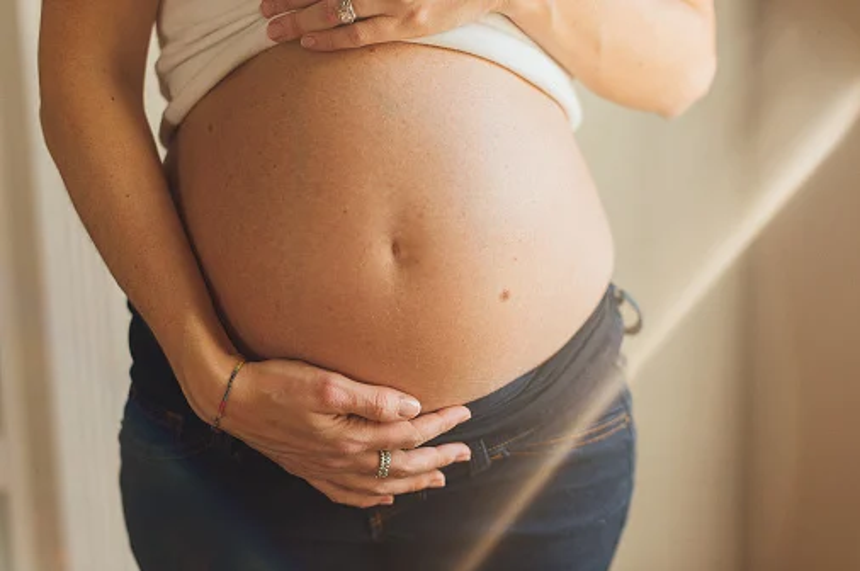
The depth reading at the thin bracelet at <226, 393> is 798 mm.
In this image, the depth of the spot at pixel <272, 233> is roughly 821 mm.
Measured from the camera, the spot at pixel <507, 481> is 869 mm away.
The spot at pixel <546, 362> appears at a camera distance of 875 mm.
